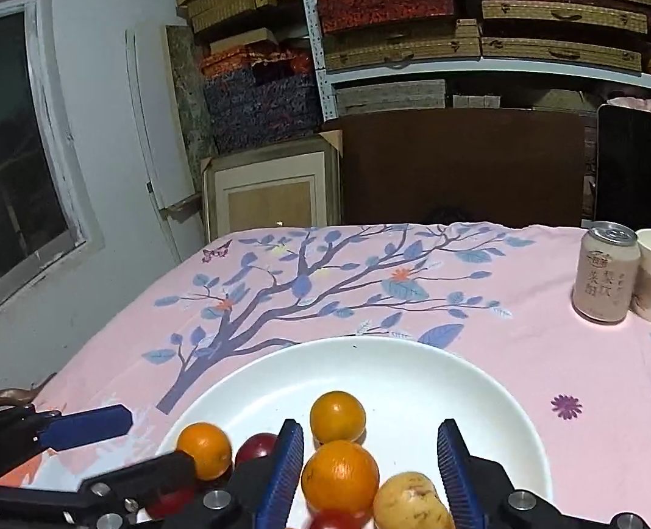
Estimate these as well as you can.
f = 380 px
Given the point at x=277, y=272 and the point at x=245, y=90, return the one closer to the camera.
point at x=277, y=272
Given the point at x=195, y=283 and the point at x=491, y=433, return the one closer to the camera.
point at x=491, y=433
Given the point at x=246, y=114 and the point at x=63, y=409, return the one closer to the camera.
point at x=63, y=409
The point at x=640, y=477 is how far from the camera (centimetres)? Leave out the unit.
15.0
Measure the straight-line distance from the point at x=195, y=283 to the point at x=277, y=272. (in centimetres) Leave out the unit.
13.6
